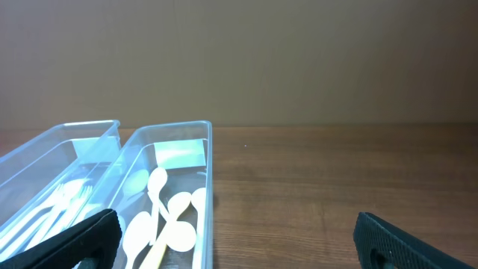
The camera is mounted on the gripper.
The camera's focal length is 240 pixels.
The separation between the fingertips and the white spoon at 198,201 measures 28.9 cm.
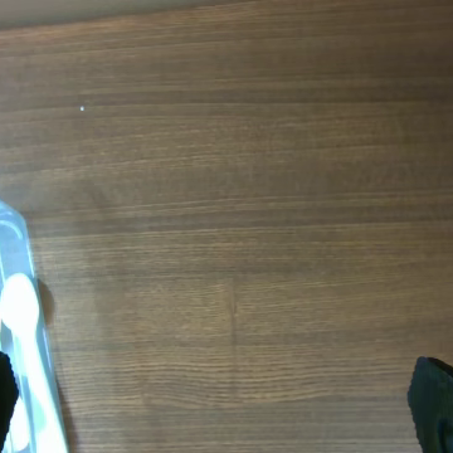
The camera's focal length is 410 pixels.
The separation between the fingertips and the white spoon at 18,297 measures 29.7 cm.
